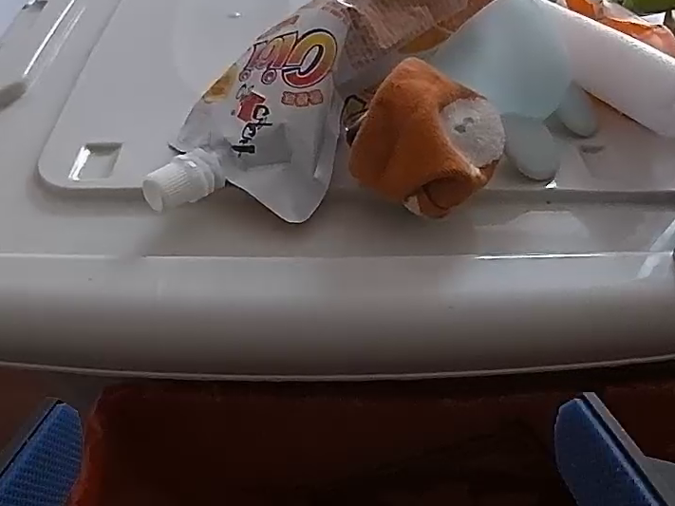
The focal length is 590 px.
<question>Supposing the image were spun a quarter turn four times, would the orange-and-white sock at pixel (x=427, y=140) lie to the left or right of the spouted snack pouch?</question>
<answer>right</answer>
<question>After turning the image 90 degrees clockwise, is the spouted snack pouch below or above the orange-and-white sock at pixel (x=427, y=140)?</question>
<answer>above</answer>
